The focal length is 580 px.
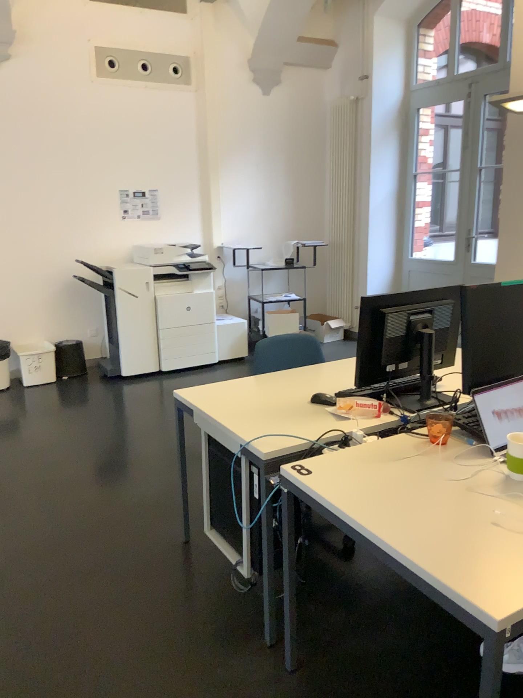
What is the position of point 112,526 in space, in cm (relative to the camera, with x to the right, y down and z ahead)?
(-72, 90, 282)

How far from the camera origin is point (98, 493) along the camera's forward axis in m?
3.15

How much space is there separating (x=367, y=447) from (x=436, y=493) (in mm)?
363

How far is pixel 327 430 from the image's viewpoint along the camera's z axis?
2051mm

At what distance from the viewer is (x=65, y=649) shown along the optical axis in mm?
2045

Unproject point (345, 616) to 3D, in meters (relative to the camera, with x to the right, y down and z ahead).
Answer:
(0.32, 1.03, 2.17)

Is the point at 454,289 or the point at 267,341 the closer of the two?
the point at 454,289

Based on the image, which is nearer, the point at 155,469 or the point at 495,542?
the point at 495,542

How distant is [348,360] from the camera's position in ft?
9.90

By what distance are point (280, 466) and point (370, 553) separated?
0.89 m

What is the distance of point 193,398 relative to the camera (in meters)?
2.41

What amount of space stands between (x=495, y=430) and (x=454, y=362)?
392mm

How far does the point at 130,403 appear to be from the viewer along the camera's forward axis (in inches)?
183

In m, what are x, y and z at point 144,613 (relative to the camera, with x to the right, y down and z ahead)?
(-0.44, 1.04, 2.21)

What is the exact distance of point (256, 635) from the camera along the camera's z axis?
2.08 metres

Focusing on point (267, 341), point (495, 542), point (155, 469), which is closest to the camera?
point (495, 542)

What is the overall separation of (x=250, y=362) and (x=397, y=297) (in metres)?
0.95

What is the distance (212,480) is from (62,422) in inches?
87.4

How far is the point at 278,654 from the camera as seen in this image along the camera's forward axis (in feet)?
6.54

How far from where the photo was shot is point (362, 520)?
1.47m

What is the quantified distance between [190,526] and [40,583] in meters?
0.67

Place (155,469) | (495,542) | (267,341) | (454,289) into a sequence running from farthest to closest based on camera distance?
(155,469), (267,341), (454,289), (495,542)
